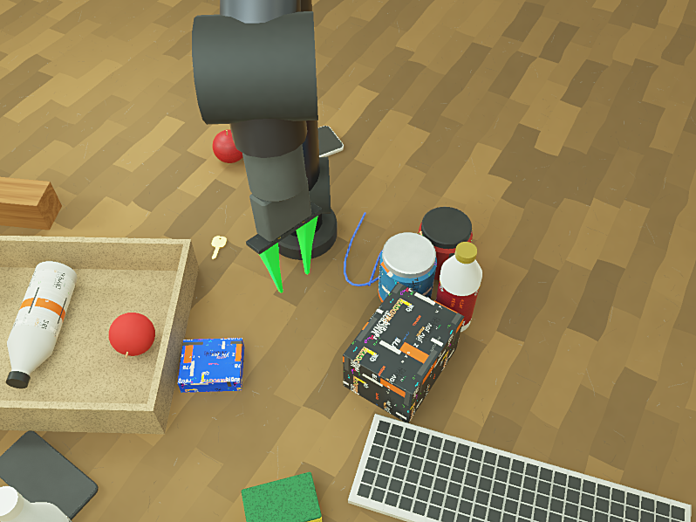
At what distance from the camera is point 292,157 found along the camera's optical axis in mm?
639

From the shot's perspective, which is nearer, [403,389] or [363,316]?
[403,389]

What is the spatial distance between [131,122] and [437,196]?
2.105 ft

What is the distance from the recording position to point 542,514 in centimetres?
88.6

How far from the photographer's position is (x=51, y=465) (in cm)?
93.7

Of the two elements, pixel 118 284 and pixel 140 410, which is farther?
pixel 118 284

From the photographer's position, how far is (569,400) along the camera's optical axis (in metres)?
1.005

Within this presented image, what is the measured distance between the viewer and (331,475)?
3.071 ft

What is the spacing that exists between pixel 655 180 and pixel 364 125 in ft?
1.867

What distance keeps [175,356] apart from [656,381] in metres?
0.724

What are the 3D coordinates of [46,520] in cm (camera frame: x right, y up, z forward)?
(-32.7, -28.2, 73.9)

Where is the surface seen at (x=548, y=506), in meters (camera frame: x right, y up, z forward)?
(0.263, -0.323, 0.895)

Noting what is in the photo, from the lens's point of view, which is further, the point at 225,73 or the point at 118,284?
the point at 118,284

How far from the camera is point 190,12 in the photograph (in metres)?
1.631

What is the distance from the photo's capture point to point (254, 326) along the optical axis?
108.5 cm

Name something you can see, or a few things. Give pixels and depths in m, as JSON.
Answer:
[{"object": "box", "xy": [401, 351], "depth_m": 0.949}, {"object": "key", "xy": [218, 244], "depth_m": 1.184}, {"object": "bottle", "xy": [460, 282], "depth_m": 0.978}]

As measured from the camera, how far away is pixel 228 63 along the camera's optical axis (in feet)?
1.807

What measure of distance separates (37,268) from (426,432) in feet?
2.149
